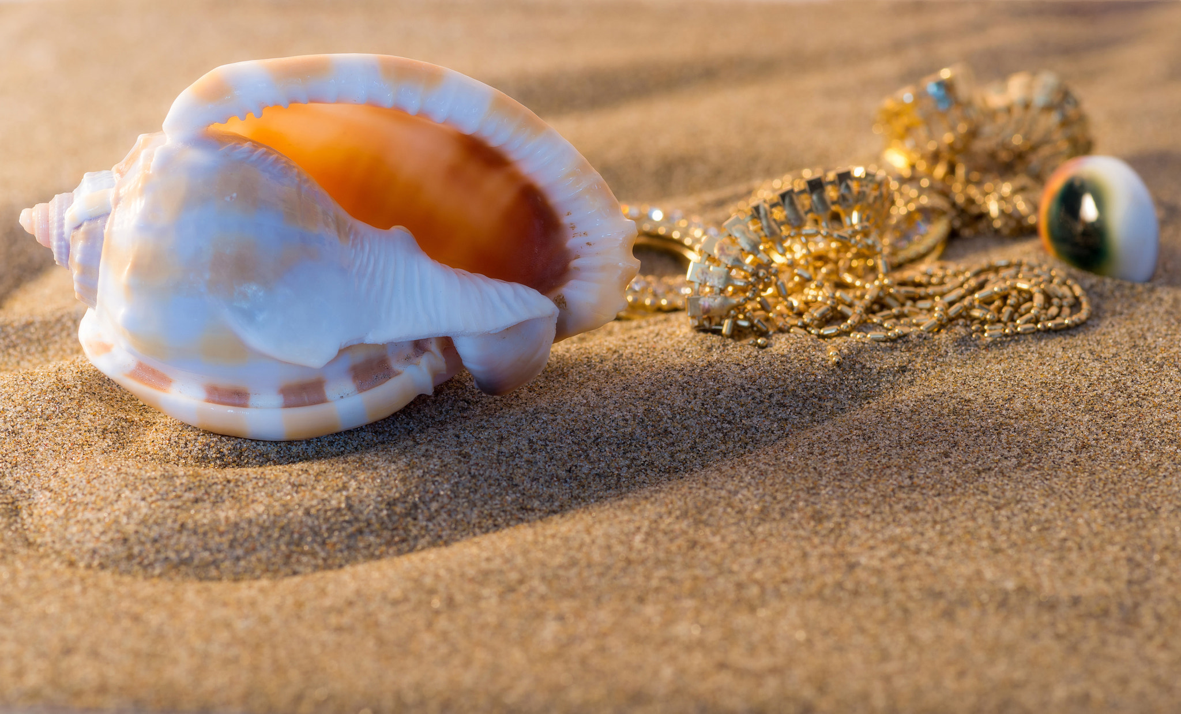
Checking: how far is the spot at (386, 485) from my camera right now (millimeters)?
It's roughly 117 mm from the lens.

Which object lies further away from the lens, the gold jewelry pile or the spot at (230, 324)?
My answer is the gold jewelry pile.

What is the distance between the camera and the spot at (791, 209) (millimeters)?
Roughly 152 mm from the viewpoint.

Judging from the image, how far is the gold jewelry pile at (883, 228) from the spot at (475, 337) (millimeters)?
I'd say 71 mm.

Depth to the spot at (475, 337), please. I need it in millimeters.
I'd estimate 125 mm.

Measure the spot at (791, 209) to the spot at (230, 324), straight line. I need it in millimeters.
76 mm or so.

